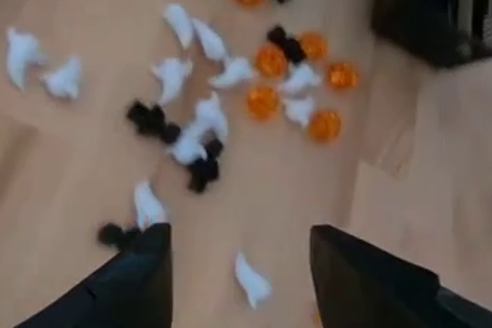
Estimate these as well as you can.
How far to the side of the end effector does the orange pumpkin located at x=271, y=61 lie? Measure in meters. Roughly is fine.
0.03 meters to the right.
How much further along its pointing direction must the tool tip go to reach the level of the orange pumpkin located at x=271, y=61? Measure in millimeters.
251 millimeters.
